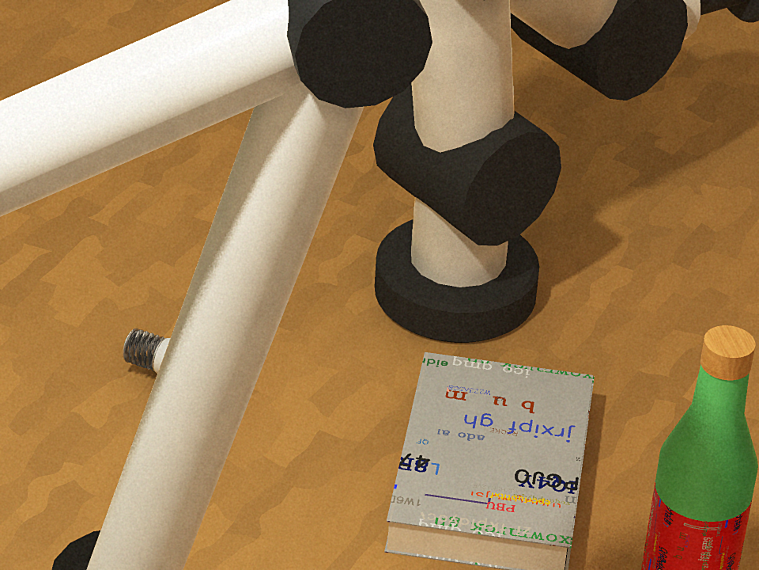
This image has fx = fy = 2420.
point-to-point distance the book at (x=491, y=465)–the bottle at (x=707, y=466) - 22 centimeters.
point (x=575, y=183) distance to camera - 193 centimeters.
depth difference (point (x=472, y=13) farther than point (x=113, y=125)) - 48 centimeters.
